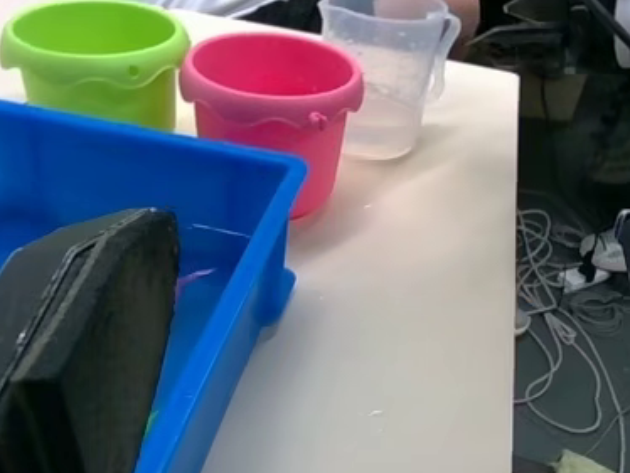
depth from camera for the spot at pixel (393,413)

It's about 322 millimeters away.

is the camera less than 250 millimeters away from the spot at pixel (309,115)
True or false?

false

Tell me how far into the scene the spot at pixel (240,4) sits, measured from the camera.

Roughly 1030 millimeters.

Depth-wise, which is further back, the spot at pixel (578,256) or the spot at pixel (622,228)?

My answer is the spot at pixel (578,256).

